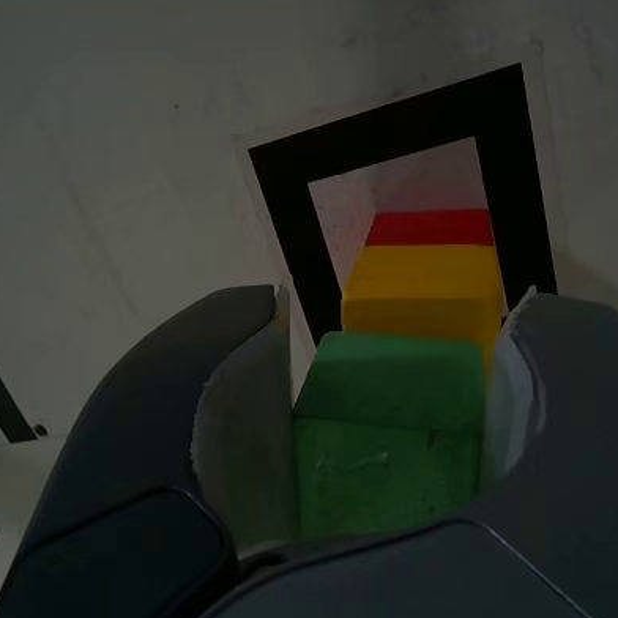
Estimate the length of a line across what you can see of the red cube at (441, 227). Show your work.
Actual span ≈ 4.0 cm
Opposite edges: (371, 227), (489, 227)
Span in the image = 489 - 371 = 118 px
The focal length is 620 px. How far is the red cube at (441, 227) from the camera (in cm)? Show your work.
Depth = focal length * actual span / span in the image = 620 * 4.0 / 118 = 21.0 cm
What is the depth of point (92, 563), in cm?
6.6
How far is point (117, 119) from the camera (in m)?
0.24
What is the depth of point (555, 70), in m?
0.20
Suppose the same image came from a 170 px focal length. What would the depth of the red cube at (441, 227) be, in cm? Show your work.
Depth = focal length * actual span / span in the image = 170 * 4.0 / 118 = 5.8 cm
